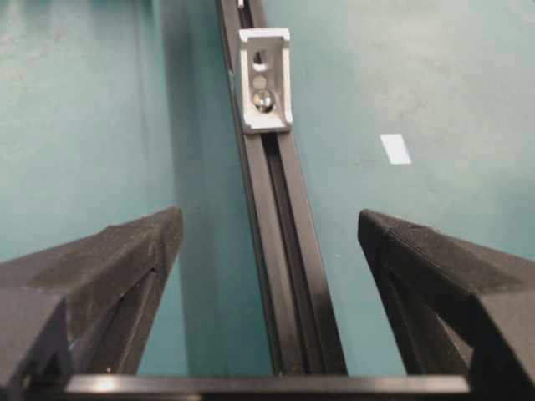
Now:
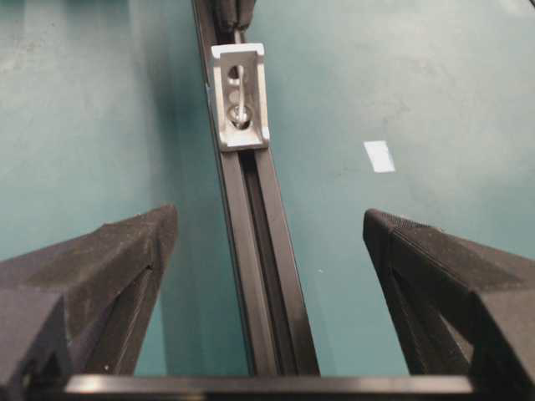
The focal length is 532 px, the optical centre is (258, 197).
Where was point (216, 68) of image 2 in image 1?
[242, 52]
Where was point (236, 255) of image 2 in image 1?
[259, 231]
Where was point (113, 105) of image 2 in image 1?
[136, 93]
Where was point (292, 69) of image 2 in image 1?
[310, 64]
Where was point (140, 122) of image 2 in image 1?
[162, 109]
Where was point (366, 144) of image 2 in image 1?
[383, 136]
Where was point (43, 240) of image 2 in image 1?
[67, 218]
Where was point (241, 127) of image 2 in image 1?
[264, 110]
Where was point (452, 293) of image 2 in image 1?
on the gripper
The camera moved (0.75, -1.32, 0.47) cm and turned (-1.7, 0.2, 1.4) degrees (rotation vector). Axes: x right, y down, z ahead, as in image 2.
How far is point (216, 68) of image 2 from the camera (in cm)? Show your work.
In image 1: (242, 52)
Lens distortion: small
Without the rotation = (242, 52) rotated by (1.7, -0.2, -1.4) degrees = (236, 35)
Parallax in y = 35 − 68 = -33 px
Pixels from centre = 35 − 197 = -162 px
Depth = (focal length × move down − pixels from centre × move ahead) ÷ parallax = (532 × (-1.32) − (-162) × 0.47) ÷ (-33) = (-702.24 − (-76.14)) ÷ (-33) = -626.1 ÷ (-33) = 19.0 cm
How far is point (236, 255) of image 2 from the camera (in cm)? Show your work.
In image 1: (259, 231)
Lens distortion: small
Without the rotation = (259, 231) rotated by (1.7, -0.2, -1.4) degrees = (258, 215)
Parallax in y = 215 − 255 = -40 px
Pixels from centre = 215 − 197 = 18 px
Depth = (focal length × move down − pixels from centre × move ahead) ÷ parallax = (532 × (-1.32) − 18 × 0.47) ÷ (-40) = (-702.24 − 8.46) ÷ (-40) = -710.7 ÷ (-40) = 17.8 cm
